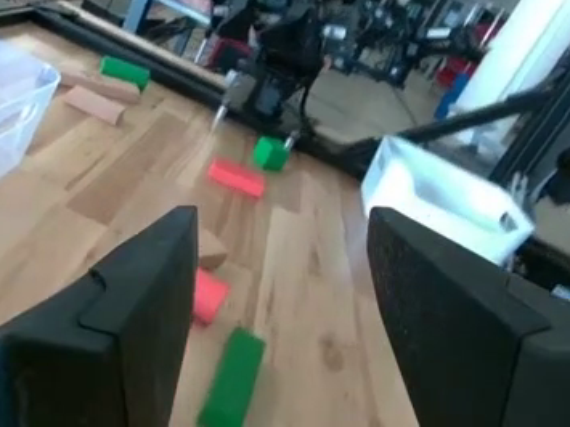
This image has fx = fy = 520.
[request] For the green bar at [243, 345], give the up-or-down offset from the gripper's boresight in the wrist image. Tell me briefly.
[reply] Target offset 7.1 in down.
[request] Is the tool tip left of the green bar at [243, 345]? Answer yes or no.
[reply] No
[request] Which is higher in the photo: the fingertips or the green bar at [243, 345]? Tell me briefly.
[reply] The fingertips are higher in the photo.
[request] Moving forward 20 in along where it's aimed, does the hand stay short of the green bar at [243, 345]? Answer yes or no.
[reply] No
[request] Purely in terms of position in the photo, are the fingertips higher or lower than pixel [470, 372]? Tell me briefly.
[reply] In the photo, the fingertips appear higher than pixel [470, 372].
